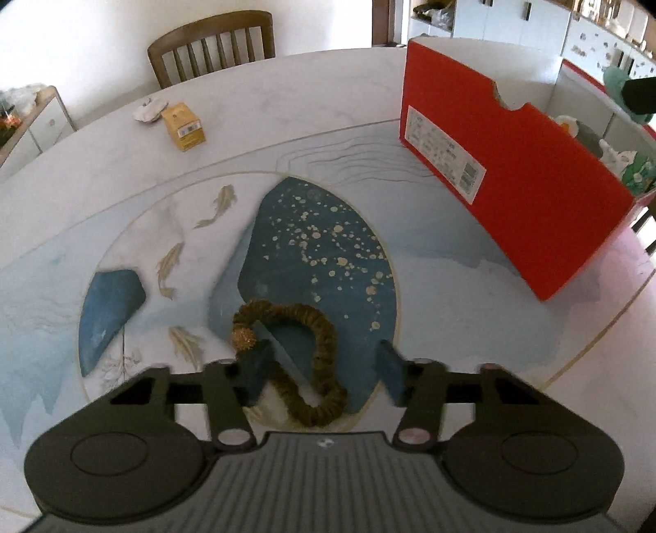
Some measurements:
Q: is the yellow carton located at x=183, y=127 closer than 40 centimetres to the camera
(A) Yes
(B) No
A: A
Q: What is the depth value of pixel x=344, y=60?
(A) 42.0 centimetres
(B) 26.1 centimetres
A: A
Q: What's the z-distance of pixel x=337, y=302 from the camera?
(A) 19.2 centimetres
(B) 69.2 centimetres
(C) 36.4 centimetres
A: A
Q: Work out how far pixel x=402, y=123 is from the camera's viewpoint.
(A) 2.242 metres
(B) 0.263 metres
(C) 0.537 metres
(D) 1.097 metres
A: B
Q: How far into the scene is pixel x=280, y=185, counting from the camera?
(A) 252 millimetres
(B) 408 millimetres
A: A
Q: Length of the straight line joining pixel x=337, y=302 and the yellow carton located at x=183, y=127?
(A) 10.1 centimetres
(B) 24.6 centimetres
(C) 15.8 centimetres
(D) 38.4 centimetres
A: B
